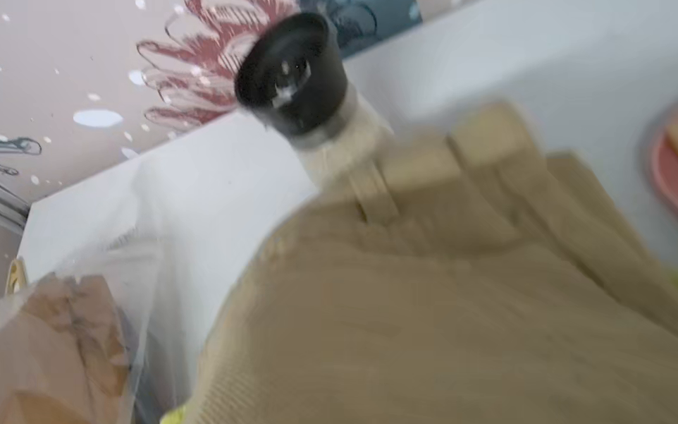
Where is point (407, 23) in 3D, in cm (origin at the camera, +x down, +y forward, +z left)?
(-15.2, 47.1, -5.2)

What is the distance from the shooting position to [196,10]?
1.487 feet

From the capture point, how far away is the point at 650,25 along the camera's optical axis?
0.35 meters

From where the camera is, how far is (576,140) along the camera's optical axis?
331 millimetres

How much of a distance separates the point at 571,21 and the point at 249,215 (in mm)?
254

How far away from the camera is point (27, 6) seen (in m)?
0.43

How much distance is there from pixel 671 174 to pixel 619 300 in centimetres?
12.2

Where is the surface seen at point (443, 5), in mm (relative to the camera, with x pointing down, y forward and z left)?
(-158, 459, -78)

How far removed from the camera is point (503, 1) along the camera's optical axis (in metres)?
0.41

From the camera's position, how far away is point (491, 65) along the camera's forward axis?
0.38 meters

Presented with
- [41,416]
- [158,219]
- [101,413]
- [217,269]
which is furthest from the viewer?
[158,219]

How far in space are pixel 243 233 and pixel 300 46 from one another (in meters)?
0.18

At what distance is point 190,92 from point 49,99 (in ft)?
0.59

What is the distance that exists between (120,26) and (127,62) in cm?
4.0

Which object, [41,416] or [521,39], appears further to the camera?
[521,39]

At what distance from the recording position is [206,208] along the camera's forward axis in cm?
45.1

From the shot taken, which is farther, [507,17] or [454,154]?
[507,17]

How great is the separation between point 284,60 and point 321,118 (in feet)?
0.12

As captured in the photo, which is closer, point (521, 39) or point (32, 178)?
point (521, 39)

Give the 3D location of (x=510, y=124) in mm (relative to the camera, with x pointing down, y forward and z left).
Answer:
(-34, 244, -71)

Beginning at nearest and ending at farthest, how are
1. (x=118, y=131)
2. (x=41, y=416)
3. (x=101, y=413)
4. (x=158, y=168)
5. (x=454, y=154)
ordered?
(x=454, y=154)
(x=41, y=416)
(x=101, y=413)
(x=158, y=168)
(x=118, y=131)

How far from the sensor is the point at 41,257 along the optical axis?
1.837 feet

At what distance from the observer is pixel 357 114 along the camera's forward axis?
0.31 m
